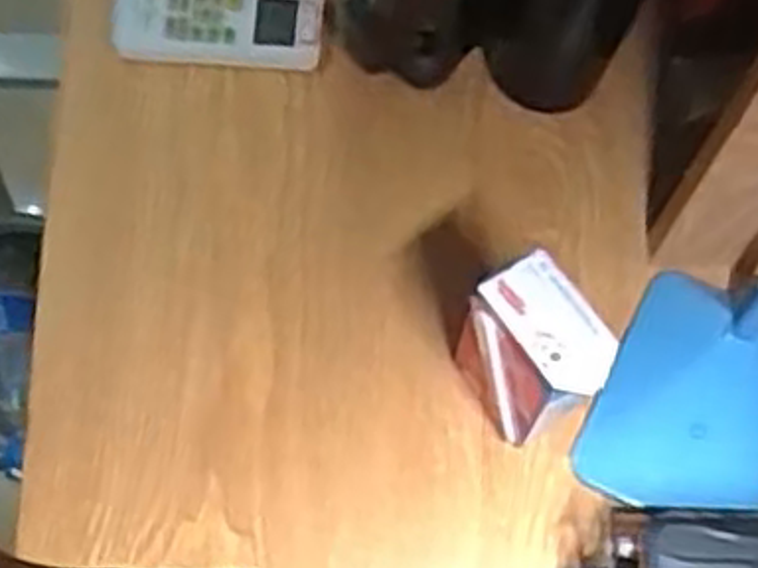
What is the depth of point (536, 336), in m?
0.638
